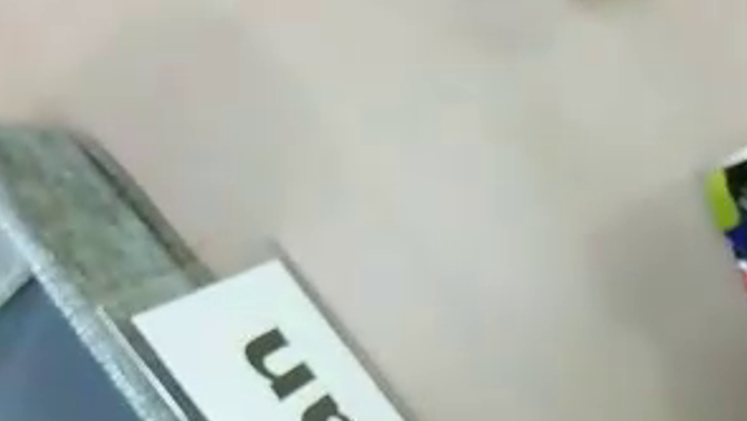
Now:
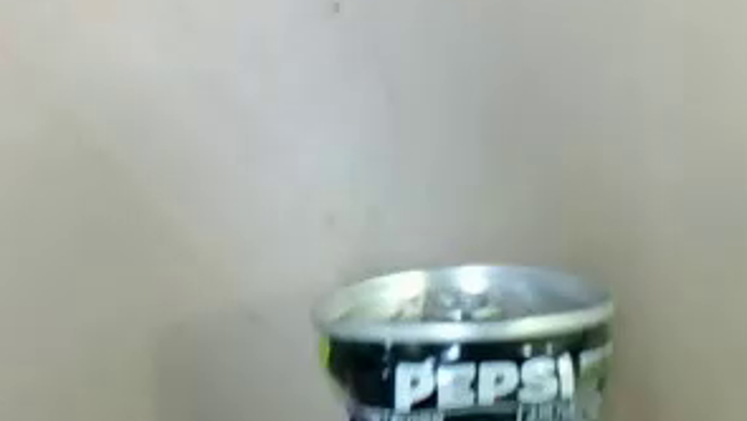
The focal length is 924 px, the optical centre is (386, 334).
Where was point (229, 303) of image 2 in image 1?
[631, 203]
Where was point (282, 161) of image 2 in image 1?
[640, 106]
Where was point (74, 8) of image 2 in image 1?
[480, 46]
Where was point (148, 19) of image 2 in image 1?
[531, 42]
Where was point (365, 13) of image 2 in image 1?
[663, 8]
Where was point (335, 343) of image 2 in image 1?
[727, 171]
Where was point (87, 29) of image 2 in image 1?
[493, 57]
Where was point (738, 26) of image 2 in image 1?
out of view
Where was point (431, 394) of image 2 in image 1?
out of view
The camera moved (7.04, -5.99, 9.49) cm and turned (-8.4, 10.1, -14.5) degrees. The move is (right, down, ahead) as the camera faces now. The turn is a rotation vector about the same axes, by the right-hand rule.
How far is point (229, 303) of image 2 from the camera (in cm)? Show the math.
In image 1: (631, 203)
Lens distortion: small
Corrected for the turn = (631, 203) rotated by (8.4, -10.1, 14.5) degrees = (510, 115)
Parallax in x = 510 - 229 = 281 px
Pixels from centre = 510 - 386 = 124 px
Depth = (focal length * move right - pixels from centre * move ahead) / parallax = (924 * 7.04 - 124 * 9.49) / 281 = (6504.96 - 1176.76) / 281 = 5328.2 / 281 = 19.0 cm
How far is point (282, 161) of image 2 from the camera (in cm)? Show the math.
In image 1: (640, 106)
Lens distortion: too large to triangulate
Estimated depth ≈ 17.4 cm
